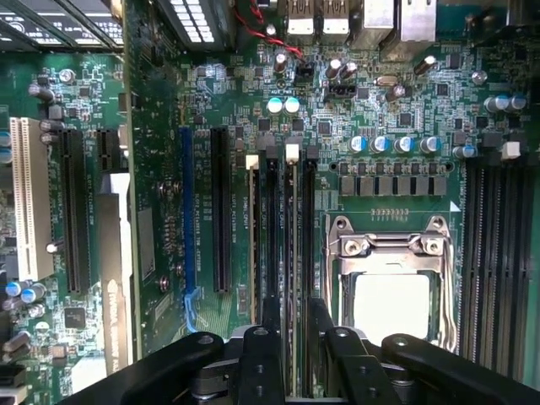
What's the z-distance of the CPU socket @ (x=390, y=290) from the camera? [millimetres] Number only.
186
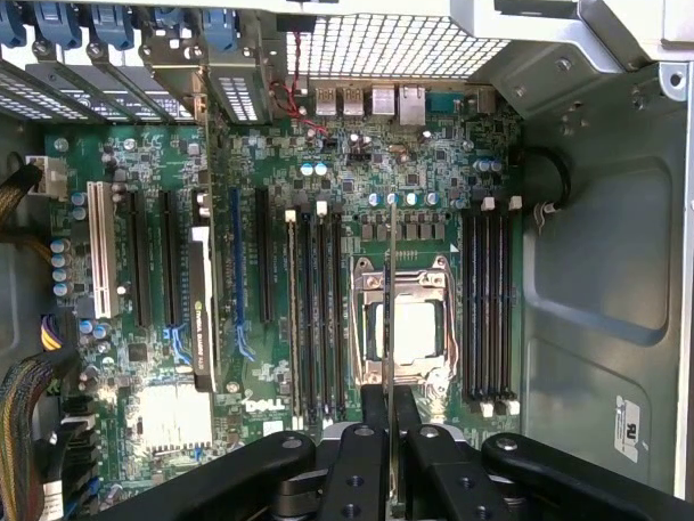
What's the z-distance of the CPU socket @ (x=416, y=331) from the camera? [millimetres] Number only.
317
